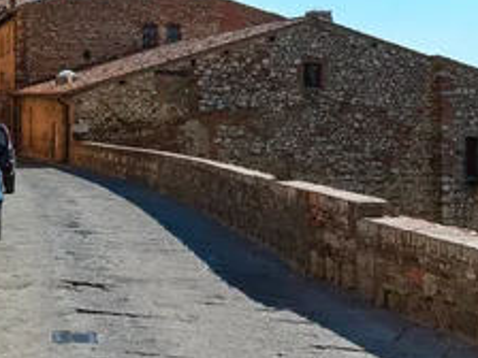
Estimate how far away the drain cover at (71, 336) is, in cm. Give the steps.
Opposite edges: (51, 337), (97, 337)
Actual size ≈ 31.4 cm
Apparent size = 97 - 51 = 46 px
Focal length ≈ 950 px
Depth = focal length × actual size / apparent size = 950 × 31.4 / 46 = 648.5 cm
